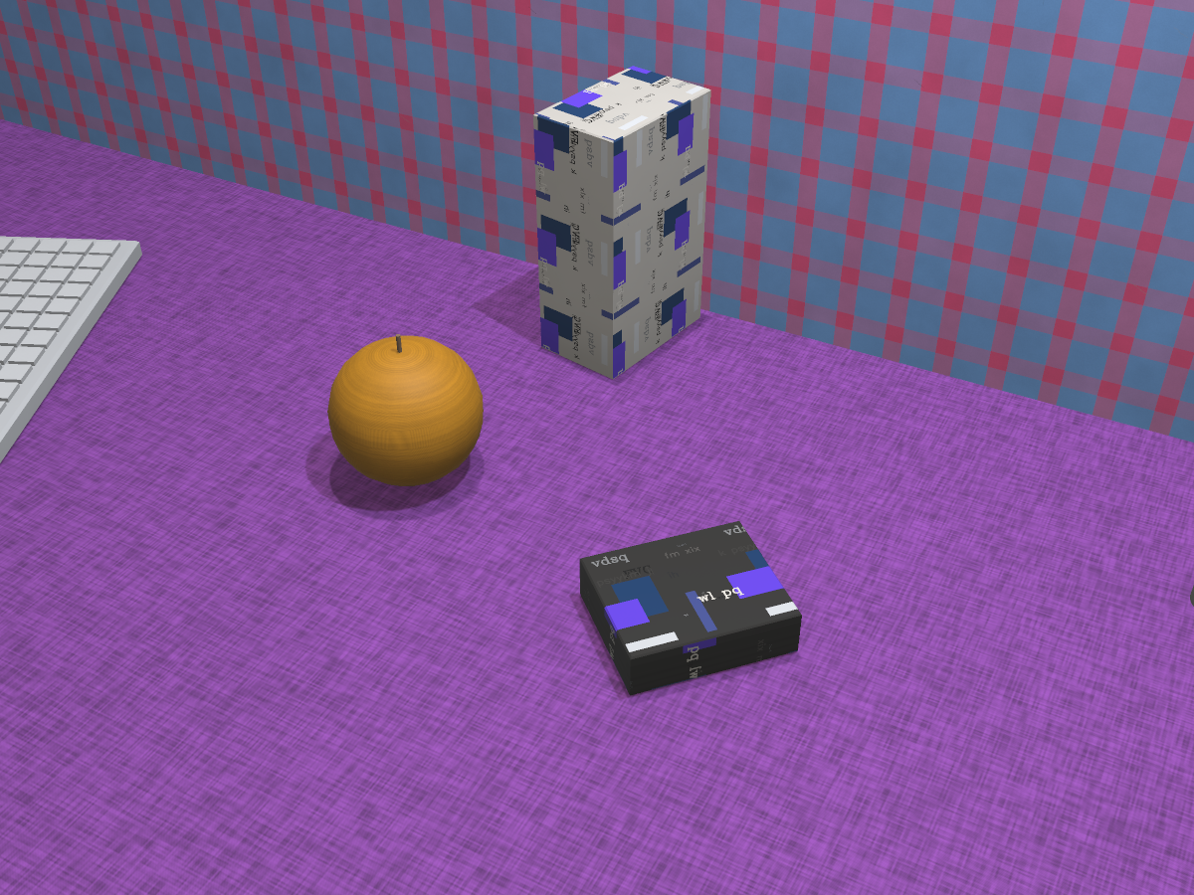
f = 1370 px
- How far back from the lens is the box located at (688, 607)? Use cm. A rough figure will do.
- 65 cm
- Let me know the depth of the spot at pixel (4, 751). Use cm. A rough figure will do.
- 61 cm
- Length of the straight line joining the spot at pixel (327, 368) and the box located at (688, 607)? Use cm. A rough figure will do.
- 32 cm
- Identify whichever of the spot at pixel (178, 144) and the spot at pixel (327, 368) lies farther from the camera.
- the spot at pixel (178, 144)
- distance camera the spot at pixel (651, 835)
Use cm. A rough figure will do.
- 58 cm
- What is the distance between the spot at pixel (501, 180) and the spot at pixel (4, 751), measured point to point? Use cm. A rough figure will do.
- 67 cm
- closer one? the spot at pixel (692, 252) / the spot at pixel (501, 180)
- the spot at pixel (692, 252)
